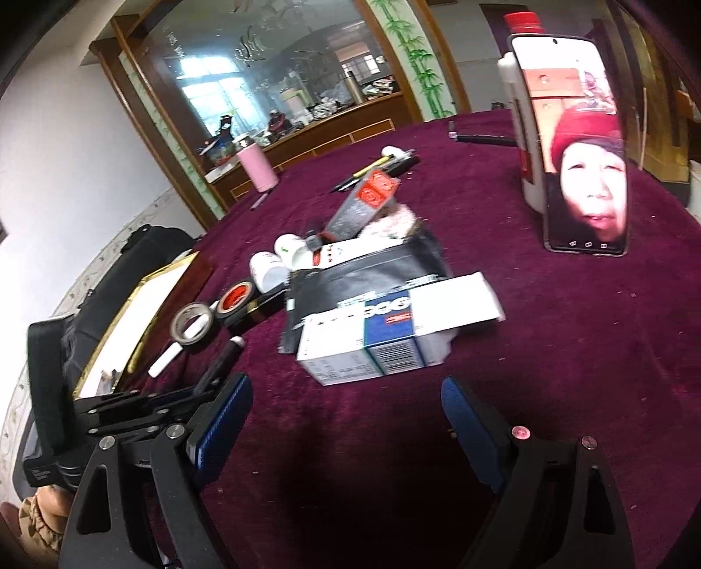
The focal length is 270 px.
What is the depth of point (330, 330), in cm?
15.6
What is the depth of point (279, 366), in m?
0.20
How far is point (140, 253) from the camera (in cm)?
116.0
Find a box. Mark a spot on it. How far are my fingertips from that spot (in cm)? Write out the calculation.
Where the fingertips would meet: at (348, 376), depth ≈ 12.9 cm
Box: at (402, 331), depth ≈ 13.4 cm
Forward = object depth − fingertip depth = 13.4 − 12.9 = 0.5 cm
Right of the fingertips ≈ 2.7 cm
Down from the fingertips ≈ -2.2 cm
Total distance = √(forward² + right² + down²) = √(0.5² + 2.7² + (-2.2)²) = 3.5 cm
